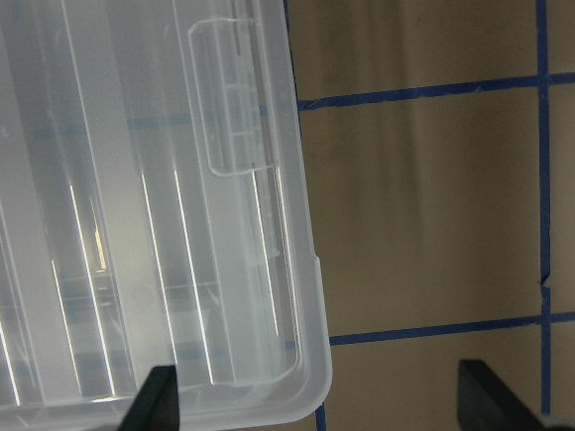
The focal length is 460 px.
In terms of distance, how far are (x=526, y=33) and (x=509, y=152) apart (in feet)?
0.365

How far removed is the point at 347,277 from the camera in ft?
1.543

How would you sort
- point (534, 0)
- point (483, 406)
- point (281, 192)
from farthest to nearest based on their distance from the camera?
1. point (534, 0)
2. point (281, 192)
3. point (483, 406)

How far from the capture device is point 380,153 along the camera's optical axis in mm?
448

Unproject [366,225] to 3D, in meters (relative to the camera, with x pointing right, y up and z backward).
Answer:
(0.078, -0.010, -0.461)

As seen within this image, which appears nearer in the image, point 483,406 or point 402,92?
point 483,406

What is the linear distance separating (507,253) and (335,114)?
0.731 feet

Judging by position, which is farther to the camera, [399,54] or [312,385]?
[399,54]

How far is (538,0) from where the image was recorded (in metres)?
0.425

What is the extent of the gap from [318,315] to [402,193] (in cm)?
19.5

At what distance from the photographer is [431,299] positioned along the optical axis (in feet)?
1.562

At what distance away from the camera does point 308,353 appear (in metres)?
0.313

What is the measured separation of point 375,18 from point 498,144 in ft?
0.554

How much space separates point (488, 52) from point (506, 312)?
0.856ft

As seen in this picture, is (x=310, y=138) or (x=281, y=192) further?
(x=310, y=138)

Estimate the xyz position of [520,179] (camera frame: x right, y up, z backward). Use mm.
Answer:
(229, 35, -455)

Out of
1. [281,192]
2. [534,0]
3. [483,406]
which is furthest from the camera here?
[534,0]

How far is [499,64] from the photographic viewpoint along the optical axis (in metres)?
0.435

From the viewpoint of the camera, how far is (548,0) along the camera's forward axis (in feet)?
1.396

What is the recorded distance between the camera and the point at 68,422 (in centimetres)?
31.8

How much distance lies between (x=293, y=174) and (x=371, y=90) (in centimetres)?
19.4

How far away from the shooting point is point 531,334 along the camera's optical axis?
1.591 ft

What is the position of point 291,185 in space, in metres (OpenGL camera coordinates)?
(0.003, 0.018, -0.282)
